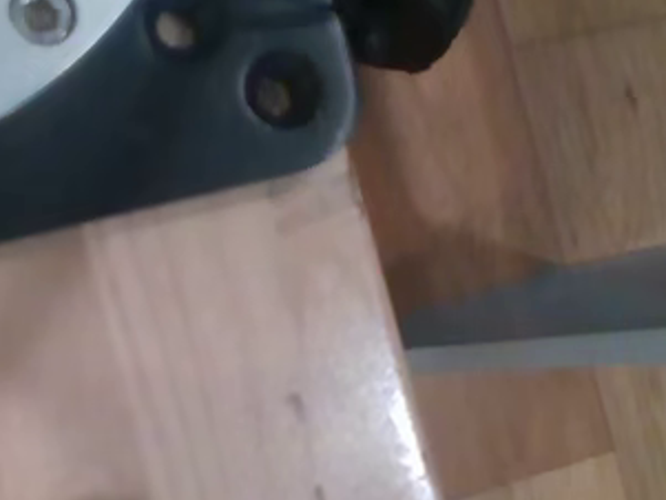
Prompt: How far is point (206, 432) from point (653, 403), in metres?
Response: 0.911 m.

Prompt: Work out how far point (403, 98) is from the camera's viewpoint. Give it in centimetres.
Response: 102.6 cm.

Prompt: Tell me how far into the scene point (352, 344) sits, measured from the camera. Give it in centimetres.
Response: 19.7 cm.

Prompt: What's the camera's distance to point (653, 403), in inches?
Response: 41.6 in.

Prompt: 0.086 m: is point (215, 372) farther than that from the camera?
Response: Yes.

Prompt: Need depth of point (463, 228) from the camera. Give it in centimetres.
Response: 103.4 cm.

